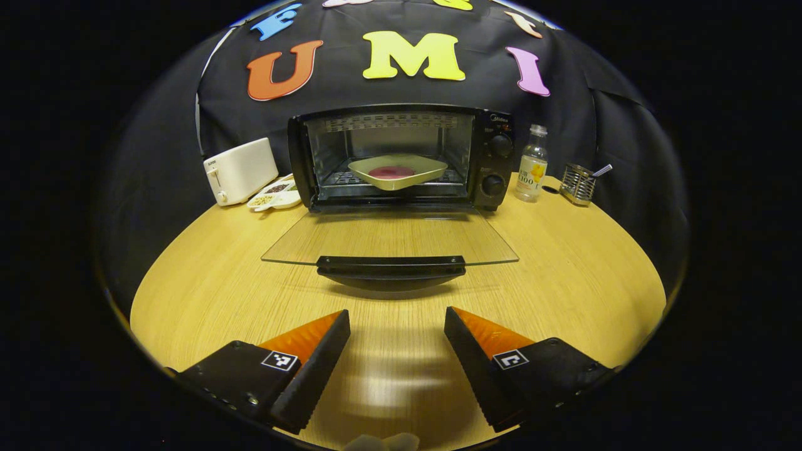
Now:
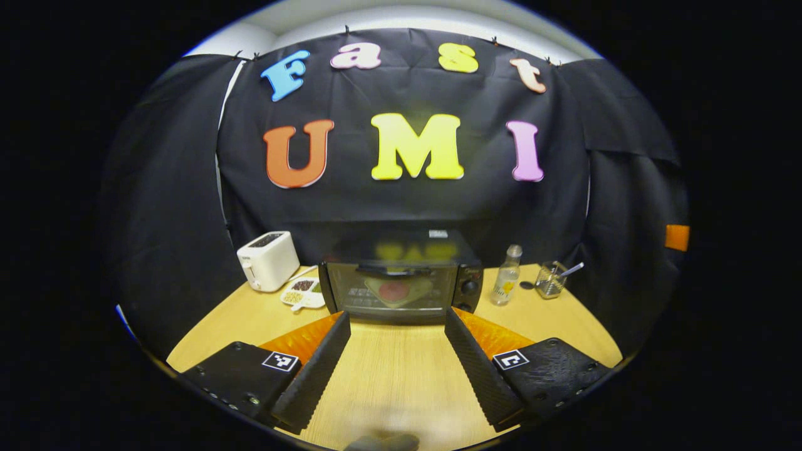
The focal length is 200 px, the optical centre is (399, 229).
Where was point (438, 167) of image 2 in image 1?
[437, 69]
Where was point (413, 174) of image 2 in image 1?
[410, 73]
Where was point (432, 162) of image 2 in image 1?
[430, 65]
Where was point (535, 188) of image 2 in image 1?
[542, 103]
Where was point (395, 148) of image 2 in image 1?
[389, 54]
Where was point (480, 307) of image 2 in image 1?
[507, 202]
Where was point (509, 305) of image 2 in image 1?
[538, 203]
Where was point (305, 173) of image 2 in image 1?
[289, 83]
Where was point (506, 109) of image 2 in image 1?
[504, 39]
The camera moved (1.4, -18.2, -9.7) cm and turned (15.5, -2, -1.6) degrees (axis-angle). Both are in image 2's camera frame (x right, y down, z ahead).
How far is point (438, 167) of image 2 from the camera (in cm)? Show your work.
In image 1: (437, 69)
Lens distortion: too large to triangulate
Depth ≈ 65.1 cm
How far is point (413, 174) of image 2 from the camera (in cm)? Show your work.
In image 1: (410, 73)
Lens distortion: too large to triangulate
Depth ≈ 65.8 cm
